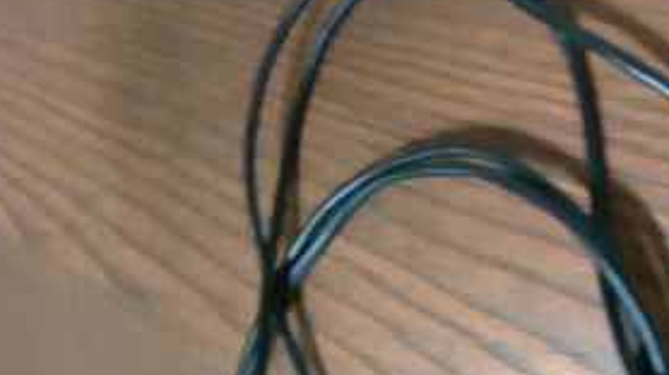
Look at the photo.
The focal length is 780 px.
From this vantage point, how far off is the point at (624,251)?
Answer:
208 mm
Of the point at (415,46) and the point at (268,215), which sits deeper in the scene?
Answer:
The point at (268,215)
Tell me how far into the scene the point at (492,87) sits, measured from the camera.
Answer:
241 mm
